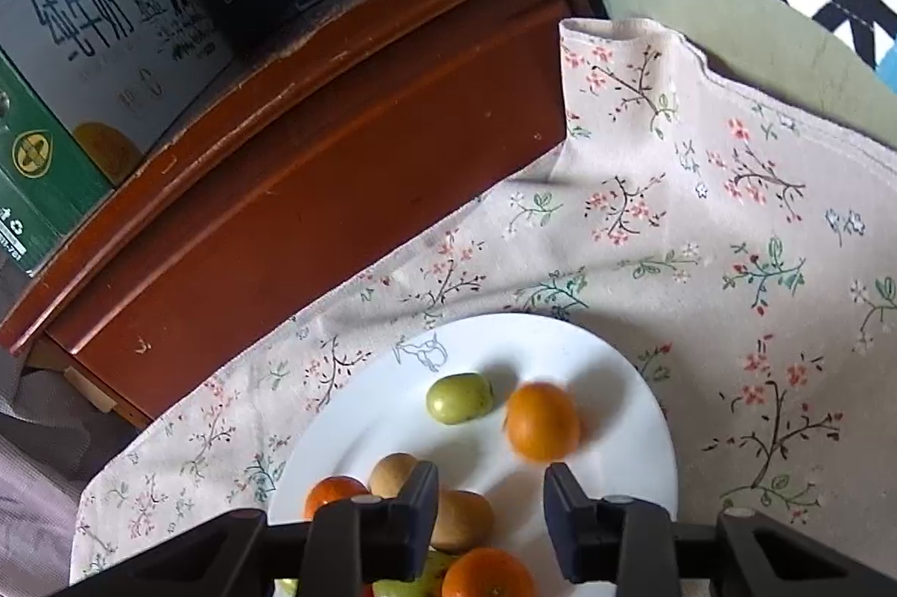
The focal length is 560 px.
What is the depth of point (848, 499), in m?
0.16
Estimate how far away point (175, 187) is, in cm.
27.5
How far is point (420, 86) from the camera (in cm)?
29.5
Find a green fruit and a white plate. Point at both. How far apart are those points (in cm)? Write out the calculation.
Green fruit: pixel (457, 400), depth ≈ 24.9 cm
White plate: pixel (378, 417), depth ≈ 28.6 cm
Gap across the image ≈ 4.5 cm
Depth gap = 28.6 - 24.9 = 3.7 cm
Total distance = sqrt(gap across the image^2 + depth gap^2) = sqrt(4.5^2 + 3.7^2) = 5.8 cm
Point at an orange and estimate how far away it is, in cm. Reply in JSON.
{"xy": [486, 585], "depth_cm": 17.8}
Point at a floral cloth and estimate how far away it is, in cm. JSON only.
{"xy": [863, 359], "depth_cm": 18.4}
